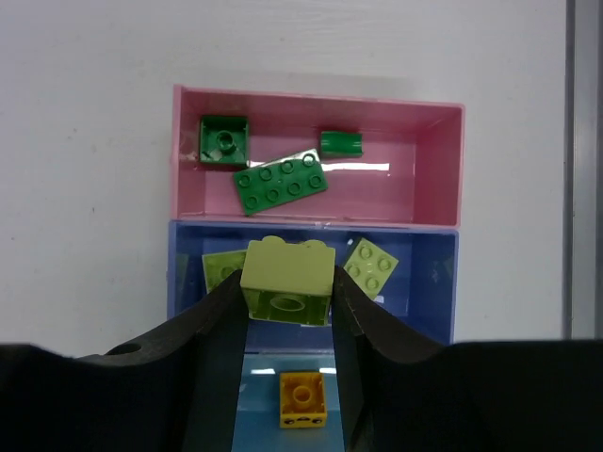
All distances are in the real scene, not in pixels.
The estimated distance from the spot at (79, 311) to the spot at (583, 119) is 43 cm.
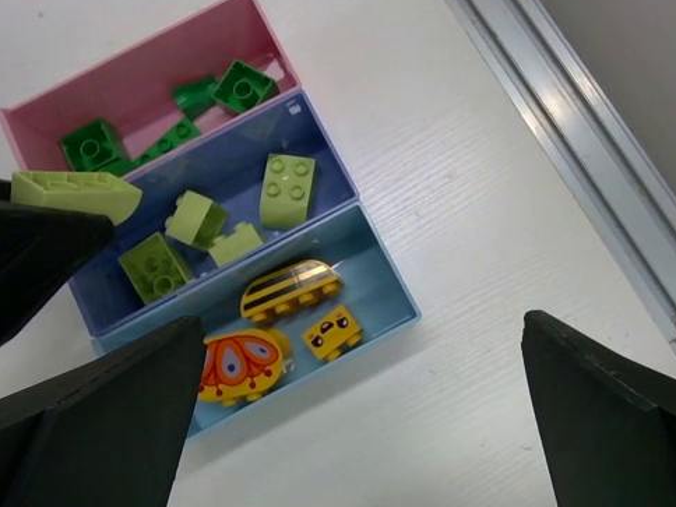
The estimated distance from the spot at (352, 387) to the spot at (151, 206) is 18 cm.
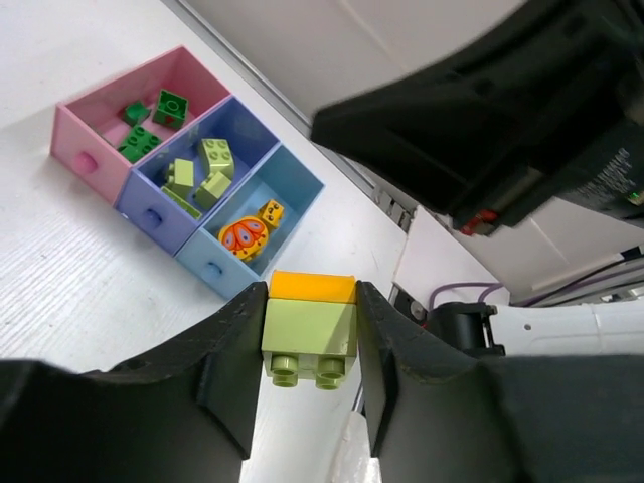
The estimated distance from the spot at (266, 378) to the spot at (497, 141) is 34 cm.
